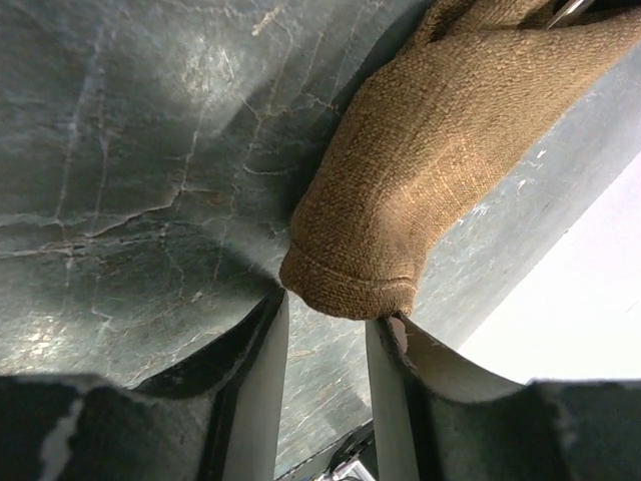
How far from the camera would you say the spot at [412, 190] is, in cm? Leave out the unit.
11.6
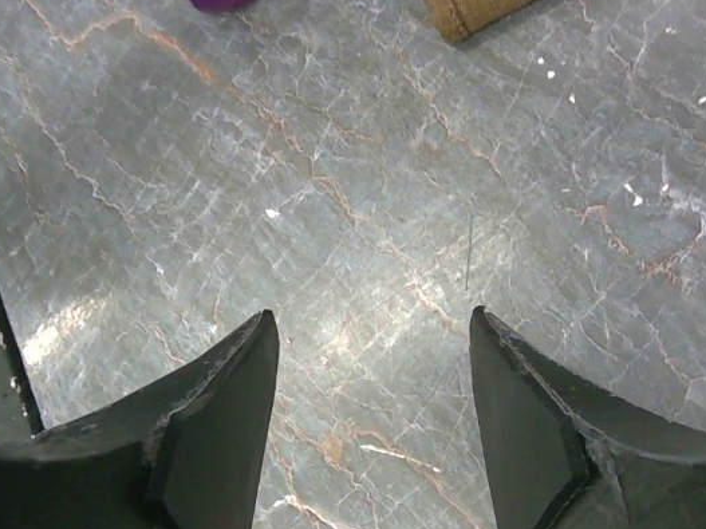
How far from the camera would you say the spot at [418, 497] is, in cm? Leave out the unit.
22.1
